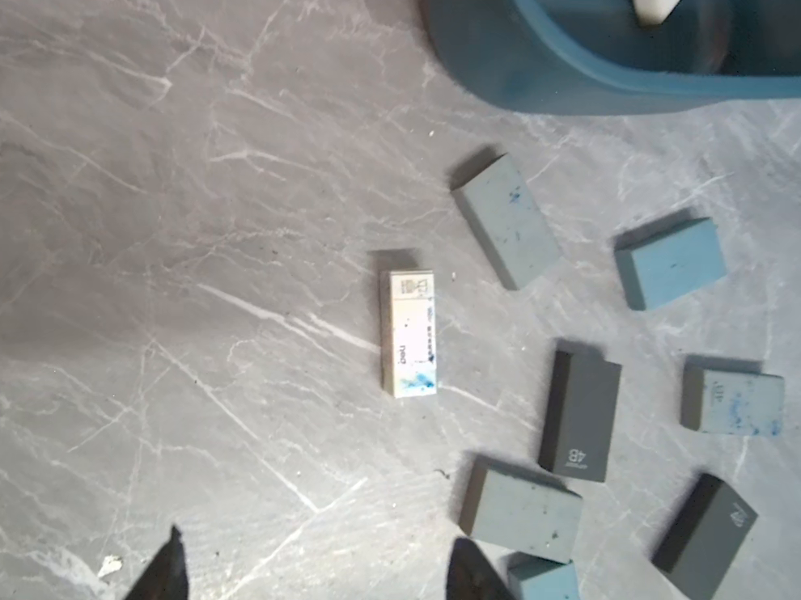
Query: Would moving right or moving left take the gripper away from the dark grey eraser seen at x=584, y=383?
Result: Left.
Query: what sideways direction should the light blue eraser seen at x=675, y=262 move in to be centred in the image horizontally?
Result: Left.
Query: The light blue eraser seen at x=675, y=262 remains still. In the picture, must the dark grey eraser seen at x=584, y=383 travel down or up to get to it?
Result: Up.
